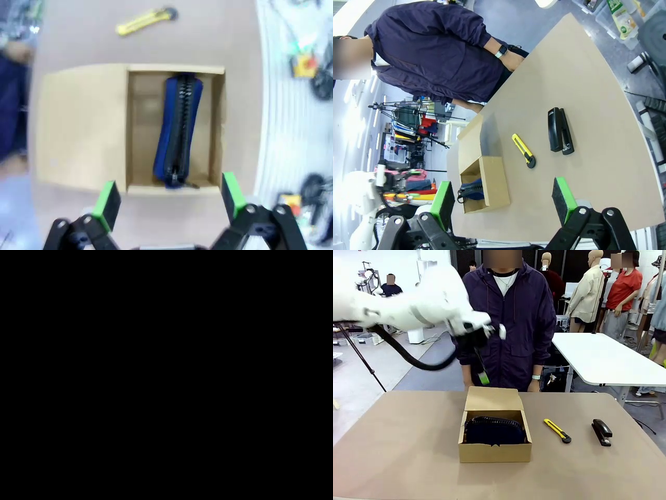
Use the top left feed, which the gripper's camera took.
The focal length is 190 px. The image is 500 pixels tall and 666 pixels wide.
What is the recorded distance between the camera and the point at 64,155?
1.089 ft

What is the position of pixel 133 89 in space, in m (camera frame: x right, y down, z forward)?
(-0.074, -0.083, 0.405)

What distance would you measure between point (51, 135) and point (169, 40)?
13.09 inches

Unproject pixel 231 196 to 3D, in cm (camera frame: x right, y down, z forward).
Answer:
(4.3, 4.5, 11.4)

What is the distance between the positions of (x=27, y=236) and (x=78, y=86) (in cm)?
184.5

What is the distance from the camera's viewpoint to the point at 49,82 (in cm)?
33.7

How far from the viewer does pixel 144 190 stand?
13.23 inches

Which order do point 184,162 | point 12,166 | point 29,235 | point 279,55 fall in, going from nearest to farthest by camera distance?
point 184,162 < point 12,166 < point 279,55 < point 29,235

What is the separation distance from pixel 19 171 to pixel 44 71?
353 millimetres

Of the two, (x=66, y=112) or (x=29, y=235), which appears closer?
(x=66, y=112)

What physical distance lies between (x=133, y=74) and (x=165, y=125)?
13.6 centimetres

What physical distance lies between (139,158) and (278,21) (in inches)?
27.16

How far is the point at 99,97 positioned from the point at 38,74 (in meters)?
0.229

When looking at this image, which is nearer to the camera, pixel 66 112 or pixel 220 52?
pixel 66 112

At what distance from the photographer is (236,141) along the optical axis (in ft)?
1.406

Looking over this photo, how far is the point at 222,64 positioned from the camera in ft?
1.364

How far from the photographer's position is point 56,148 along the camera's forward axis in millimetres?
333

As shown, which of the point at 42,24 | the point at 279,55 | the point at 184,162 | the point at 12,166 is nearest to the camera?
the point at 184,162

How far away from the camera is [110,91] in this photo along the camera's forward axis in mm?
324

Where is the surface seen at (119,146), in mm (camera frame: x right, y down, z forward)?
(-85, 33, 329)

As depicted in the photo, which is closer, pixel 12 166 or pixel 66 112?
pixel 66 112

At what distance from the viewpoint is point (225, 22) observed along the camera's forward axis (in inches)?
16.12

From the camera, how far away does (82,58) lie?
395 millimetres
